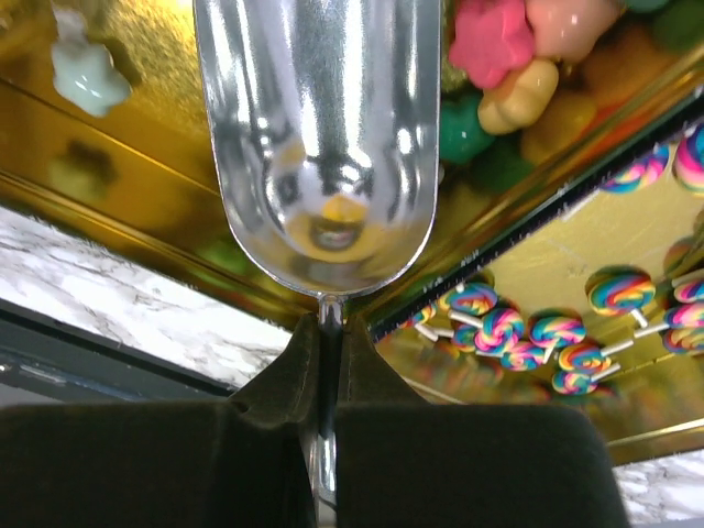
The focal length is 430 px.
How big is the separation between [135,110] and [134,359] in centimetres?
23.3

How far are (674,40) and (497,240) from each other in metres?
0.059

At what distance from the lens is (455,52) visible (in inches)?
4.62

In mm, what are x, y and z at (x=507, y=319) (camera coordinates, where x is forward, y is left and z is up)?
(213, -76, -26)

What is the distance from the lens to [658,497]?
42.5cm

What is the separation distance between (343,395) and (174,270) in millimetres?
95

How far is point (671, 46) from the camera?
0.096 metres

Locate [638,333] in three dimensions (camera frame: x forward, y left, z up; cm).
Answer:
(21.4, -14.2, -3.4)

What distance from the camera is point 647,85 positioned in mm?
97

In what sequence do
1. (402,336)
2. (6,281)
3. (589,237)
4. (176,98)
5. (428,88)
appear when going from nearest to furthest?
1. (428,88)
2. (176,98)
3. (589,237)
4. (402,336)
5. (6,281)

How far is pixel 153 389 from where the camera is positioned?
14.58 inches

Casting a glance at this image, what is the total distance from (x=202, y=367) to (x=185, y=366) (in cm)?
1.4

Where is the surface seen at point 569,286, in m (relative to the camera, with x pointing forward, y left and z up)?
(0.200, -0.100, -0.009)

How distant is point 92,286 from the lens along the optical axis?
257 millimetres

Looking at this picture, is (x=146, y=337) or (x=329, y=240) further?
(x=146, y=337)

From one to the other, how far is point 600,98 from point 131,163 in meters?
0.158

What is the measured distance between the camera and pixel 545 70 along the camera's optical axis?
0.376 ft

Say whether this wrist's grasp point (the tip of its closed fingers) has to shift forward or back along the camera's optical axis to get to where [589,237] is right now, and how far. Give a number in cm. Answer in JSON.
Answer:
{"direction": "forward", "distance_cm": 2.8}

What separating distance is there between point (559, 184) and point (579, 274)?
10.5 cm

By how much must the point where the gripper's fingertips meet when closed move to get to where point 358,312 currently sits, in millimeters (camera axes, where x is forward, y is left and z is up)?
(17, -7, 2)

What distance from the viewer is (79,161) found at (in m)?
0.154

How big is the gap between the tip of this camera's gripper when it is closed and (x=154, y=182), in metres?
0.089

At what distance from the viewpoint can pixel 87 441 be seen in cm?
3.2

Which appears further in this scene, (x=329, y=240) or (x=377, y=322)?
(x=377, y=322)

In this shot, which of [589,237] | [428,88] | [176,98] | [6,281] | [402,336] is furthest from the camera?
[6,281]

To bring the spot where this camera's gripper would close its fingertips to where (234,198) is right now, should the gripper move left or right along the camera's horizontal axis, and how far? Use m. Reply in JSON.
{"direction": "left", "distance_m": 0.025}

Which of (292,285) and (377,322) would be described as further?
(377,322)
